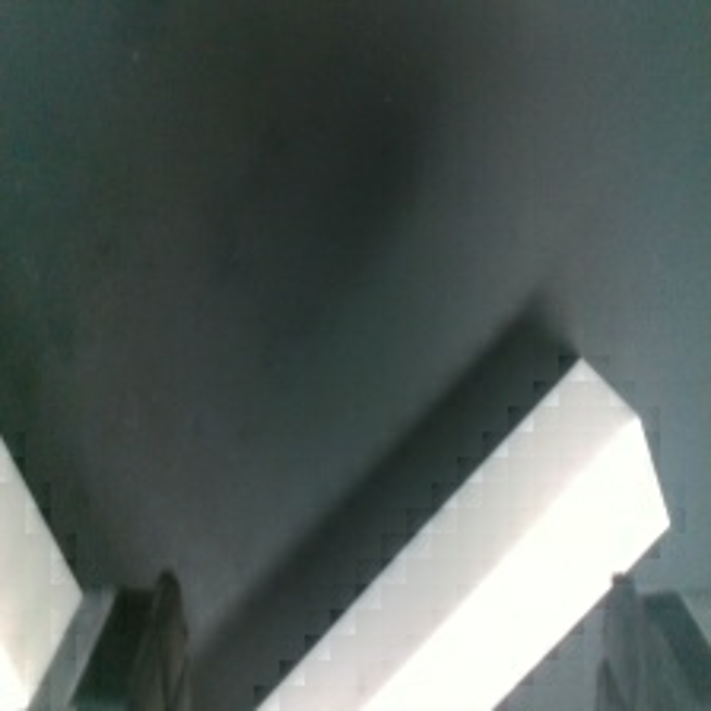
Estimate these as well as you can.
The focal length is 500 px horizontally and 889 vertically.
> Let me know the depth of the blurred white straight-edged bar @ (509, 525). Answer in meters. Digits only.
0.133
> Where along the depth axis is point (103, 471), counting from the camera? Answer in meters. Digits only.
0.143
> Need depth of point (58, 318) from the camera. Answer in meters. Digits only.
0.136
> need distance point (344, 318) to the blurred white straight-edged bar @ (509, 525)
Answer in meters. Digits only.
0.055
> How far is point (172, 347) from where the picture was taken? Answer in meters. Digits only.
0.140
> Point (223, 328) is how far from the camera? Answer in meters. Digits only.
0.140
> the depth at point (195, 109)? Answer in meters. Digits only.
0.131
